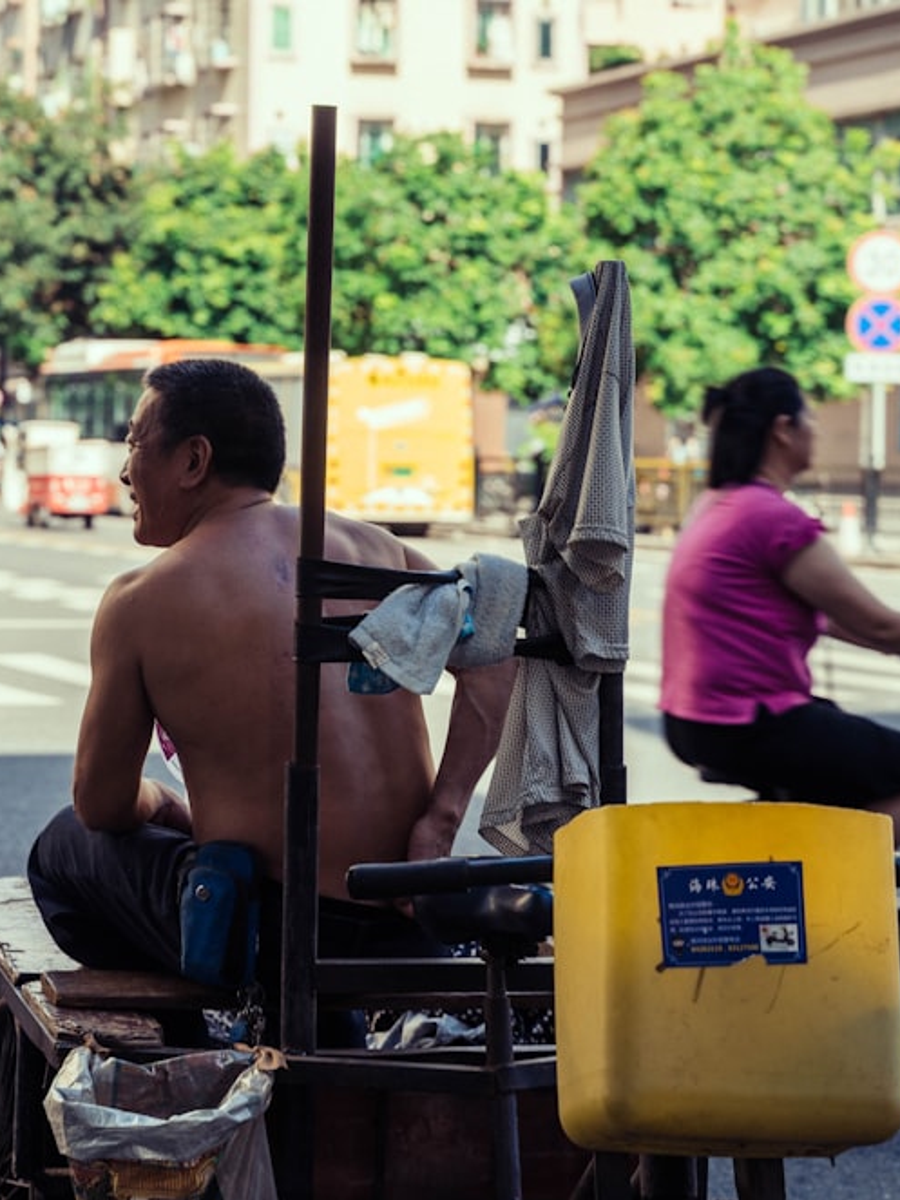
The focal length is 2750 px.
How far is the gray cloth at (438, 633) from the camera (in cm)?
356.2
